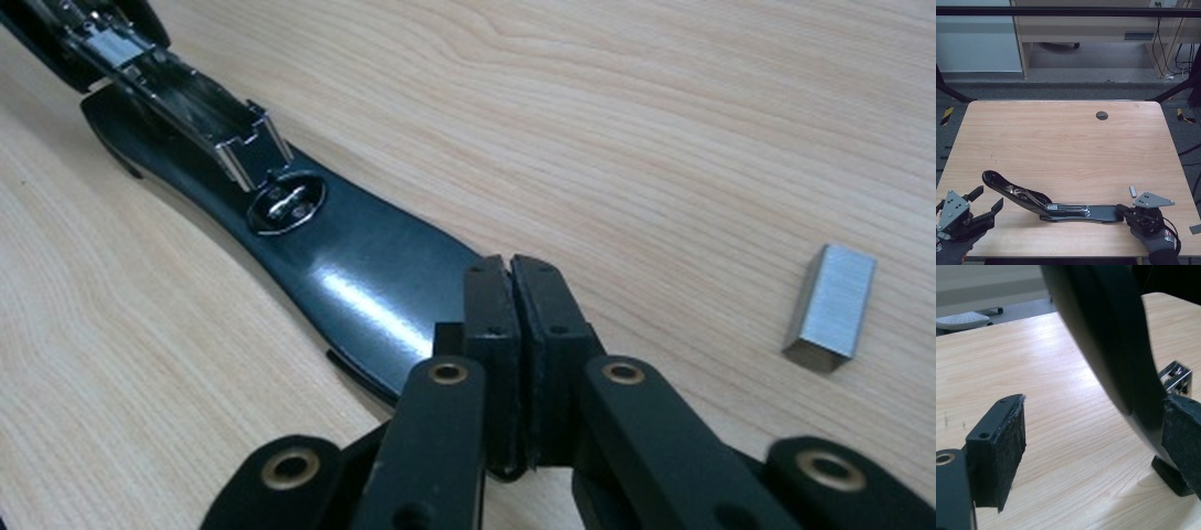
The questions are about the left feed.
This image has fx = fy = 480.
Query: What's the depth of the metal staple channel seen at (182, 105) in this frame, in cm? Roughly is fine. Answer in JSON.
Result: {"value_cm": 15}
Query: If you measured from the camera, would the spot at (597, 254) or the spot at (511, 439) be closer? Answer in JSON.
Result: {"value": "spot at (511, 439)"}
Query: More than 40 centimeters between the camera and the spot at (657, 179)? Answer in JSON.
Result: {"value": false}
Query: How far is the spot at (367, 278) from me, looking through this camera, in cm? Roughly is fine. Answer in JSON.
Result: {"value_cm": 14}
